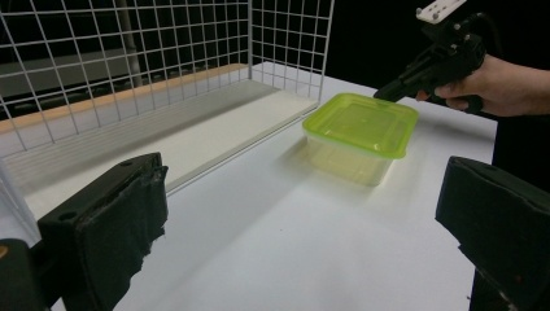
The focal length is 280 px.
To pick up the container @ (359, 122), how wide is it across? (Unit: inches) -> 4.5 inches.
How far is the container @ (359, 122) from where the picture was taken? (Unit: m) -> 0.358 metres.
